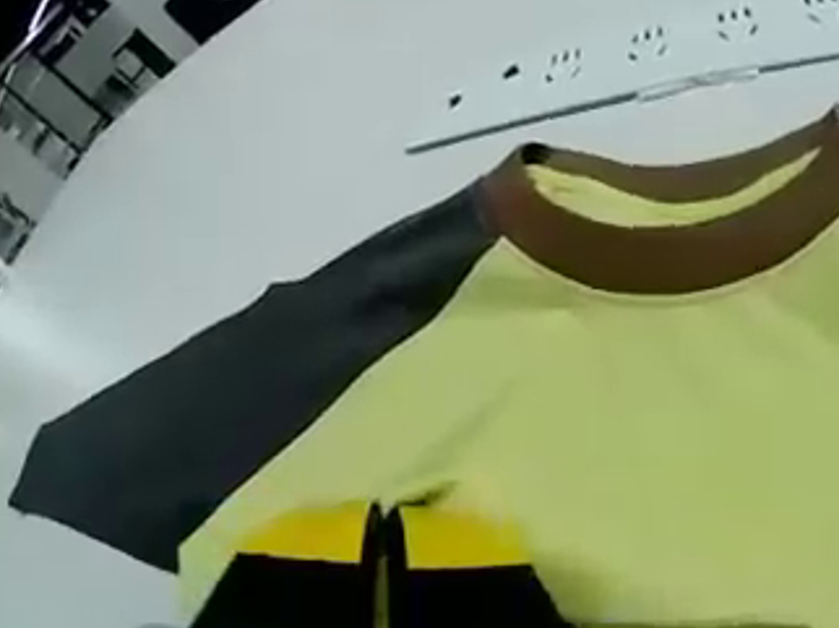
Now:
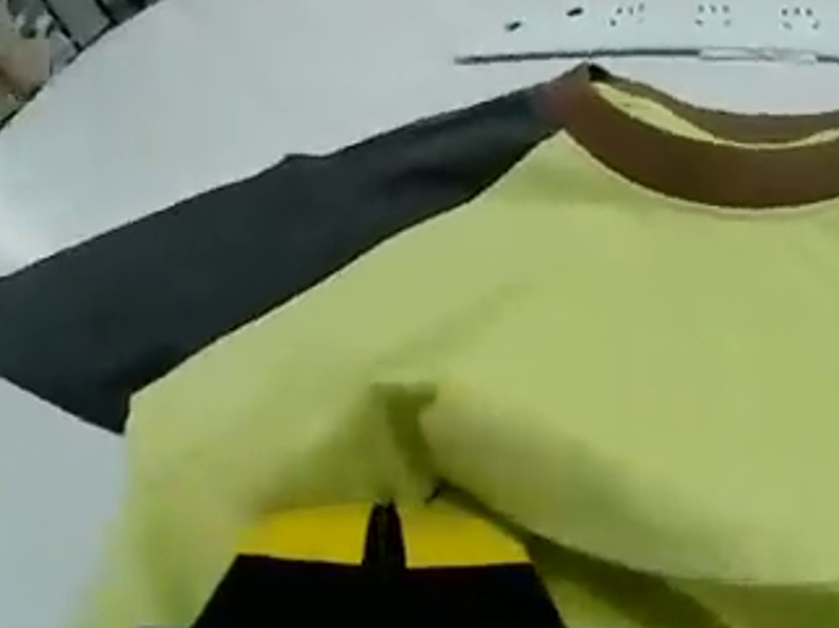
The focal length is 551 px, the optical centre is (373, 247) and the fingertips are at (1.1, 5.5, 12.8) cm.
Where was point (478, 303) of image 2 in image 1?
[456, 427]
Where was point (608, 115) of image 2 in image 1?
[547, 214]
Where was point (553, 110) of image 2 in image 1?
[494, 214]
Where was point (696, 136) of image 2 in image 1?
[638, 220]
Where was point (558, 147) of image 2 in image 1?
[503, 256]
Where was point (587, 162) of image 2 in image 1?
[532, 269]
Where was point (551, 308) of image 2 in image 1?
[515, 429]
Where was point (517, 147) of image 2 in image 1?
[464, 261]
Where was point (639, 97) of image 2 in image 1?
[579, 176]
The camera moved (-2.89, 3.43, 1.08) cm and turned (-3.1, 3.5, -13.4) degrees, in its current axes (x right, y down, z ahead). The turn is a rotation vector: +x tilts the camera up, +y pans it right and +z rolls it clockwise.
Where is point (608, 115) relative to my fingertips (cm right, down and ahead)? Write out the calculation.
In image 1: (547, 214)
Lens distortion: too large to triangulate
Estimated depth ≈ 16.3 cm
Right of the camera ≈ 7.6 cm
Down from the camera ≈ -4.2 cm
Offset = (right, down, depth) - fingertips = (7.6, -4.2, 16.3) - (1.1, 5.5, 12.8) = (6.5, -9.7, 3.5) cm
Is that point where the fingertips would close? no
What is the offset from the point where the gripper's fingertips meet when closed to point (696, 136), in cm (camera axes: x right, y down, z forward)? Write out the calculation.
In image 1: (638, 220)
Lens distortion: too large to triangulate
Estimated depth ≈ 14.1 cm
Right of the camera ≈ 9.6 cm
Down from the camera ≈ -3.3 cm
Offset = (right, down, depth) - fingertips = (9.6, -3.3, 14.1) - (1.1, 5.5, 12.8) = (8.5, -8.8, 1.3) cm
Is that point where the fingertips would close? no
